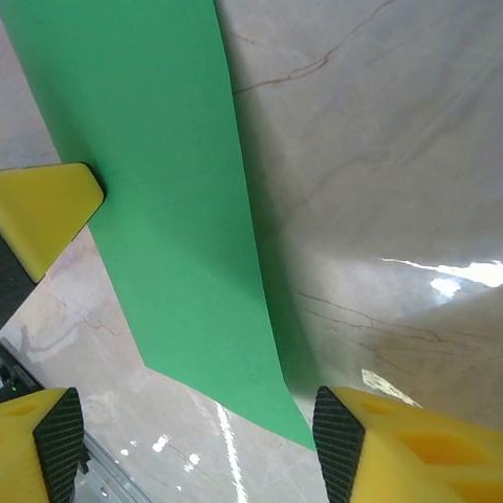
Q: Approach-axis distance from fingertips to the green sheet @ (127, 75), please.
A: Still 4.9 cm.
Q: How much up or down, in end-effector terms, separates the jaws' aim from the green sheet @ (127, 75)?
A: Estimate: 6.7 cm up.
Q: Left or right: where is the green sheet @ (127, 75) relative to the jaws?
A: Left!
